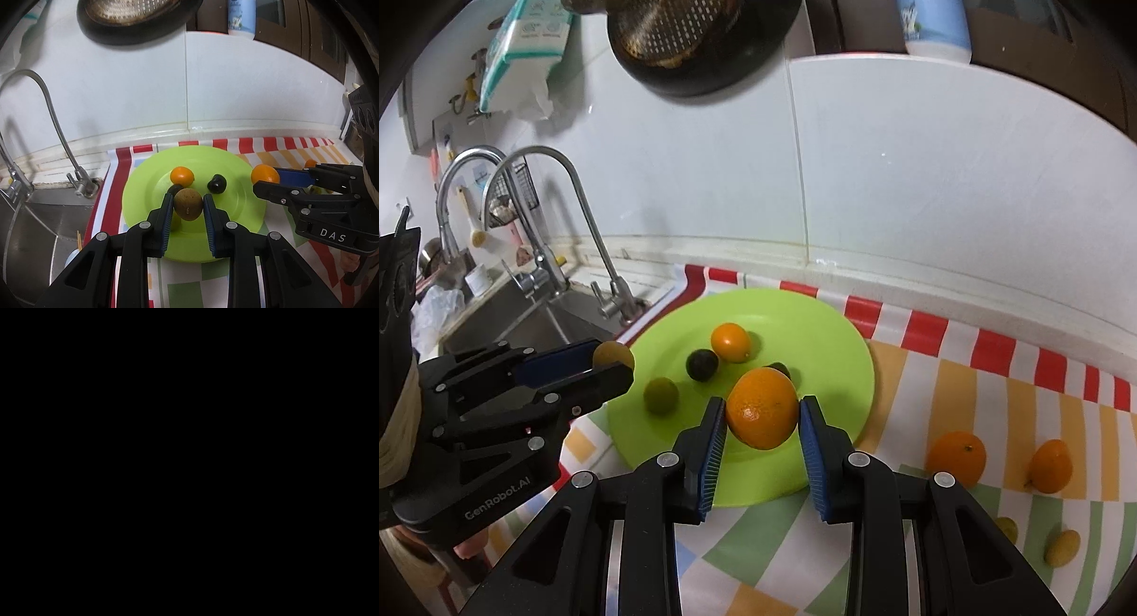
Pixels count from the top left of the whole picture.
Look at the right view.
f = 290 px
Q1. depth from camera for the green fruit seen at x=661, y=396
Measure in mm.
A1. Approx. 212 mm

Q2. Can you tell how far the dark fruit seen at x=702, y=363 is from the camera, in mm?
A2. Approx. 231 mm

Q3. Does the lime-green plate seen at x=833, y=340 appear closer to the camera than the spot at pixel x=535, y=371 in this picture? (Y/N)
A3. N

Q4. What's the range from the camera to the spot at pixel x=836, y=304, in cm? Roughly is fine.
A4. Approx. 28 cm

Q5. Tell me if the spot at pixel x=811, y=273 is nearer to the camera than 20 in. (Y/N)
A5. Y

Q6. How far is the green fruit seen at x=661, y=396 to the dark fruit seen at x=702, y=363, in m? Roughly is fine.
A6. Approx. 0.04 m

